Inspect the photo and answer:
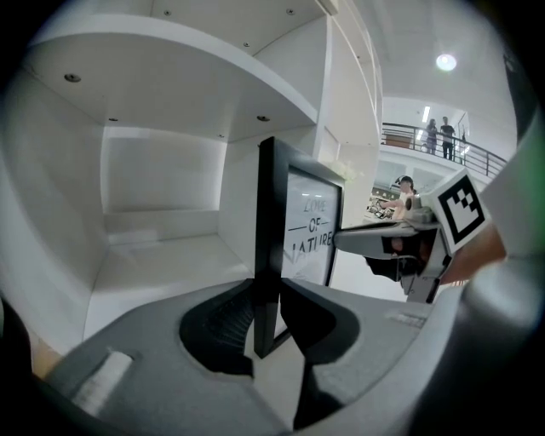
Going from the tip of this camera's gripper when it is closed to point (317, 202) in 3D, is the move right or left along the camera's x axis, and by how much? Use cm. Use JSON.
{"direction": "right", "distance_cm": 4.1}

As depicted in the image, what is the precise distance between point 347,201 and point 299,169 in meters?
0.682

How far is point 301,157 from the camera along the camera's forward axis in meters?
0.107

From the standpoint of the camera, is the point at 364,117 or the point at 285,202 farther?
the point at 364,117

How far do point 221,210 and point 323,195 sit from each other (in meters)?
0.258

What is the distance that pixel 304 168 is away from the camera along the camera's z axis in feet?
0.364

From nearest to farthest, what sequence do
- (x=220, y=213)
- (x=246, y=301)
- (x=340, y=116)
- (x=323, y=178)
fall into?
(x=246, y=301), (x=323, y=178), (x=220, y=213), (x=340, y=116)

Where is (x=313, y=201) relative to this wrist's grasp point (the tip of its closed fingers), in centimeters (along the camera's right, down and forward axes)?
(3.6, -6.9, 1.5)

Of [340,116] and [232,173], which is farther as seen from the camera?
[340,116]

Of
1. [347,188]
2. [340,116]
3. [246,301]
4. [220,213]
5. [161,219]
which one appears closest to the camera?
[246,301]

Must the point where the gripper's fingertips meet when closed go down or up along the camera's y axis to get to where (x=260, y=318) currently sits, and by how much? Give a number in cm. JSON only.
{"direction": "down", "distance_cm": 3.8}

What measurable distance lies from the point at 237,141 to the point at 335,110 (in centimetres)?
42.5

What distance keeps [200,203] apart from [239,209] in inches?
4.46

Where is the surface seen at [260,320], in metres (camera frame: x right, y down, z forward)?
(-0.009, 0.095, 0.098)

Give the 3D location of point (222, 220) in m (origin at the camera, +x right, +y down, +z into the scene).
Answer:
(-0.122, 0.010, 0.316)

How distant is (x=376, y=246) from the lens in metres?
0.111

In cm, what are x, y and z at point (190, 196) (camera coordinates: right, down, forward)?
(-19.0, -4.9, 27.4)

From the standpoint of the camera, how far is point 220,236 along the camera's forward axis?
32.8cm

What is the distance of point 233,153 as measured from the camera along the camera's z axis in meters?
0.268

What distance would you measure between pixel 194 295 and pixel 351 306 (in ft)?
0.308

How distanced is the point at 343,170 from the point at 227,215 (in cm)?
39.4

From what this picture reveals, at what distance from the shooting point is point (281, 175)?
9.5 cm

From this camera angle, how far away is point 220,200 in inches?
12.51

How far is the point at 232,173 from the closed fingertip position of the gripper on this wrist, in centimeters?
24.3

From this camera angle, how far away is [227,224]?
30.1 centimetres

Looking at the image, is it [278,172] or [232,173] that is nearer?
[278,172]

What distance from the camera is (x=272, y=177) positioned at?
9.0 cm
